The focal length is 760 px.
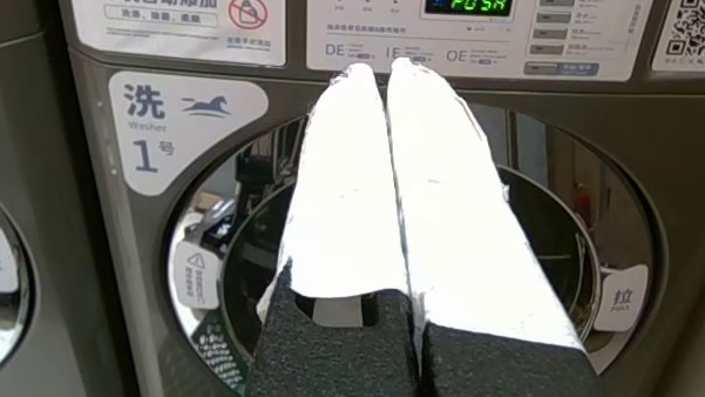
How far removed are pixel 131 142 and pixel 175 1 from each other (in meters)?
0.169

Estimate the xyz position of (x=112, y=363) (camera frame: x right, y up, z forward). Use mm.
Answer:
(-328, -221, 1052)

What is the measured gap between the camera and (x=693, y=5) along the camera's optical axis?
2.040 ft

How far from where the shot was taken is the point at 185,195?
0.776 meters

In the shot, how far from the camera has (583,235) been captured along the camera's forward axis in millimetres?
817

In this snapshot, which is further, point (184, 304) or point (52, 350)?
point (52, 350)

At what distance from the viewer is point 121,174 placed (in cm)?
76.5

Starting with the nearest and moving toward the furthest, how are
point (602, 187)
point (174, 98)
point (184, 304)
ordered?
point (174, 98), point (602, 187), point (184, 304)

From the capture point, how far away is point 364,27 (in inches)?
24.75

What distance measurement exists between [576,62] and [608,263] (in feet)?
0.907

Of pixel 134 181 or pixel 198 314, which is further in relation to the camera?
pixel 198 314

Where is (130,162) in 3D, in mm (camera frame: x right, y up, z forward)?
(-221, 36, 751)

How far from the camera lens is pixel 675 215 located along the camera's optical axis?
31.60 inches

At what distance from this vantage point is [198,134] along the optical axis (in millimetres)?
718

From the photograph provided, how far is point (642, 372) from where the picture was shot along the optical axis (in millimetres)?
990

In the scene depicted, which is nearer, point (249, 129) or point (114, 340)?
point (249, 129)

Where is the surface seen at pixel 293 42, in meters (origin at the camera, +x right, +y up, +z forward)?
(-0.051, 0.133, 0.643)

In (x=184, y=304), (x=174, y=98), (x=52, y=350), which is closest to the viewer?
(x=174, y=98)

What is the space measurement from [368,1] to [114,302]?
577 mm

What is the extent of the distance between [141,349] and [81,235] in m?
0.177

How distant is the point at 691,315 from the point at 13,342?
33.55 inches

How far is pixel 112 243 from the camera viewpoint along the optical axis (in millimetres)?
865

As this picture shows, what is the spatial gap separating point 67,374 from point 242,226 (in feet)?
1.311
